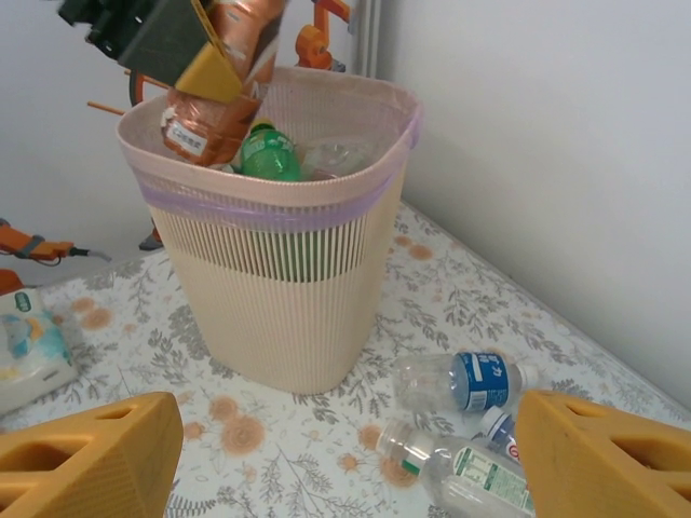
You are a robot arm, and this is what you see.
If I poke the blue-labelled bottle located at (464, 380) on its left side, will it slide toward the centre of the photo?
No.
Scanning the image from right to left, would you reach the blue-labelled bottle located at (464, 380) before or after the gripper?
Before.
